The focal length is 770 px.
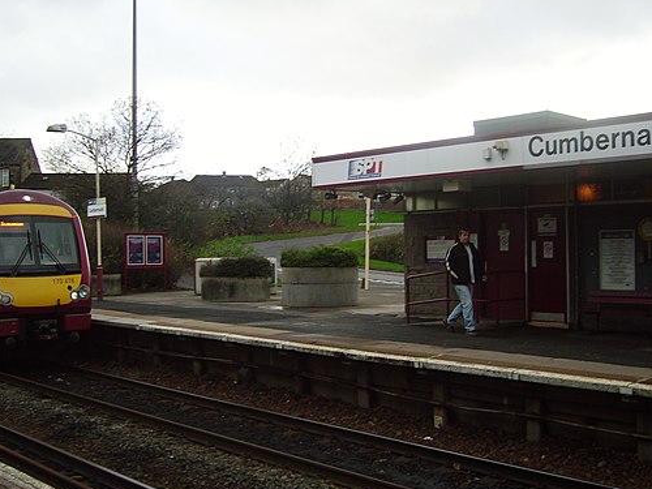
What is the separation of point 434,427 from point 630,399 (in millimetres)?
2567

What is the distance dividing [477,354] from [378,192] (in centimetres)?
589

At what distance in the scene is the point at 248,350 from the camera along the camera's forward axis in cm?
1206

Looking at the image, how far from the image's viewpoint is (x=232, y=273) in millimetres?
22040

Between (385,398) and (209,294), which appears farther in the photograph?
(209,294)

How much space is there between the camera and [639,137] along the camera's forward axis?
989 centimetres

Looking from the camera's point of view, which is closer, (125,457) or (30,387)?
(125,457)

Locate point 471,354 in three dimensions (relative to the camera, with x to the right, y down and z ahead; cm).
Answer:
(186, 140, 988)

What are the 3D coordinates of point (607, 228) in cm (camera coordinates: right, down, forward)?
(452, -25, 1240)

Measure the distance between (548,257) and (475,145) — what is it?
265cm

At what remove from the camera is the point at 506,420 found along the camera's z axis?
8730 mm

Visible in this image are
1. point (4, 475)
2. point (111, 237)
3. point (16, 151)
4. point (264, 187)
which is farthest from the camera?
point (16, 151)

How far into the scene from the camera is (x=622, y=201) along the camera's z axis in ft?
39.8

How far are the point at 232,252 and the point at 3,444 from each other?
51.0 ft

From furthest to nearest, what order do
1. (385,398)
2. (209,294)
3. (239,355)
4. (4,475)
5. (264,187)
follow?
(264,187) → (209,294) → (239,355) → (385,398) → (4,475)

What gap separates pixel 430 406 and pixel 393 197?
22.2ft

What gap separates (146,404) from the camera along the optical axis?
11.3 m

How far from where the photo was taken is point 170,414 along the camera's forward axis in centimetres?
1062

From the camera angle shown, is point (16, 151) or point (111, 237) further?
point (16, 151)

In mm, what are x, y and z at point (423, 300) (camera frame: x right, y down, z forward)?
(1926, 1111, 15308)

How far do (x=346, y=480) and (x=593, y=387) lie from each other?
2.55m

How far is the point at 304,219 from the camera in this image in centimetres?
5833

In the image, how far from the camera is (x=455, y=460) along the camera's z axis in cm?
777
